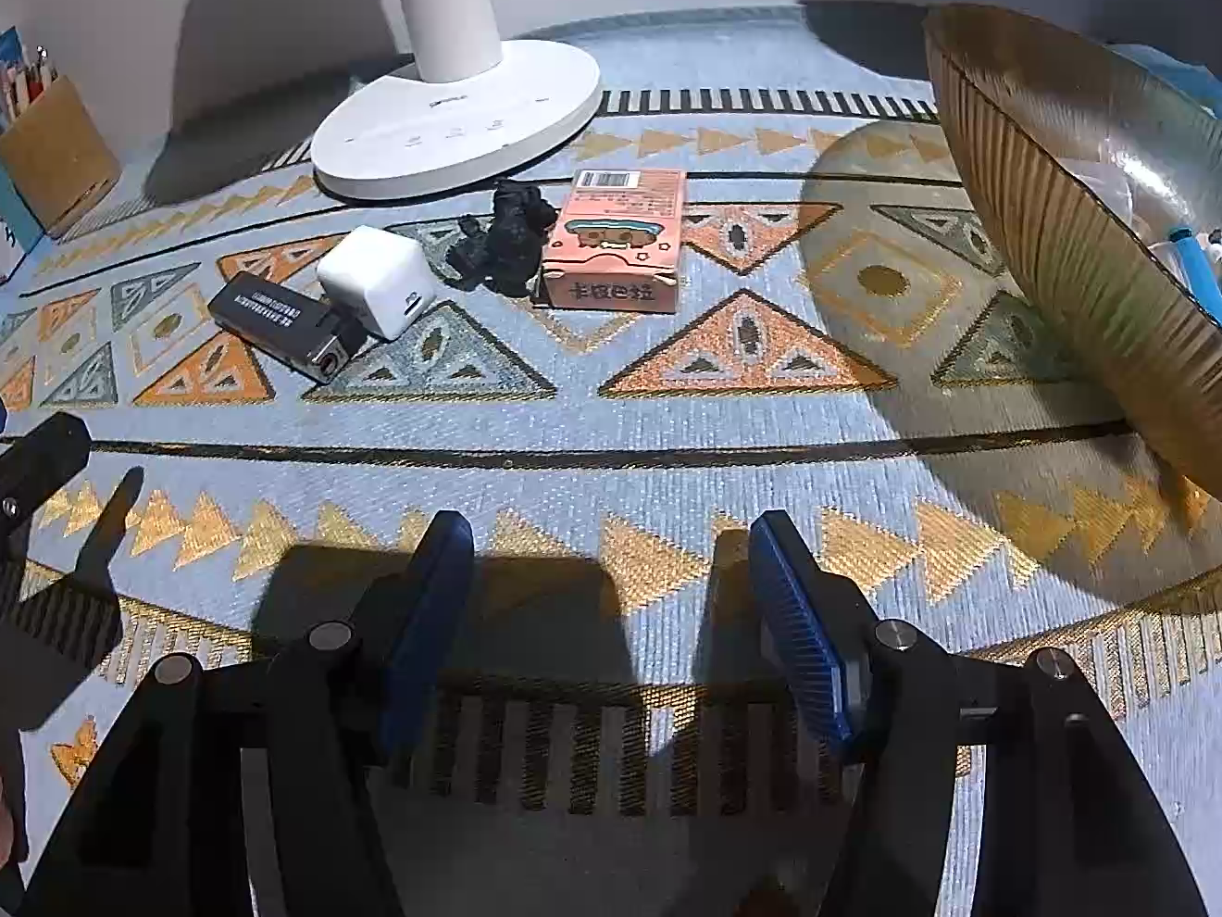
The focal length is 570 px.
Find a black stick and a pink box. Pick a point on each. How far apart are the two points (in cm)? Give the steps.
Black stick: pixel (281, 322), depth ≈ 17.6 cm
Pink box: pixel (619, 253), depth ≈ 16.6 cm
Gap in the image plane ≈ 11.9 cm
Depth gap = 17.6 − 16.6 = 1.0 cm
Total distance = √(gap in the image plane² + depth gap²) = √(11.9² + 1.0²) = 11.9 cm
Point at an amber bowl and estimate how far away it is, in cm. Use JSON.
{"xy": [1064, 313], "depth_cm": 10.5}
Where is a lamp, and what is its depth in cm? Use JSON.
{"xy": [457, 123], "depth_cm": 24.1}
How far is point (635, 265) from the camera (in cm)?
16.3
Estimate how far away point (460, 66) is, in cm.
27.0
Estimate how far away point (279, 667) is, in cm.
6.6
